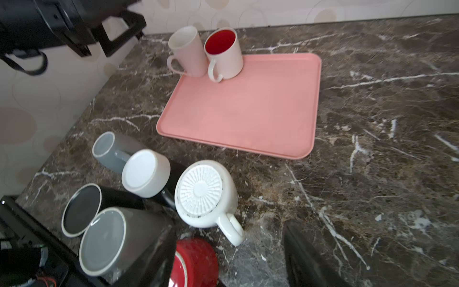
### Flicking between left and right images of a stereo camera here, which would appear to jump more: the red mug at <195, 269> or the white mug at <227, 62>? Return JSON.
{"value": "the red mug"}

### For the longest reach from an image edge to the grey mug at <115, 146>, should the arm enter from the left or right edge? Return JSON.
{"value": "right"}

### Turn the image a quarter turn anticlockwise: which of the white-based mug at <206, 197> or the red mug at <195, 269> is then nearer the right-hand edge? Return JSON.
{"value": "the red mug"}

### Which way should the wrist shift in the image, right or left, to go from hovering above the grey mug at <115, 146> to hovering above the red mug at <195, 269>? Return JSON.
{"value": "right"}

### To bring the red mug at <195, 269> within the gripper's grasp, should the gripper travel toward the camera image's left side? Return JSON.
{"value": "yes"}

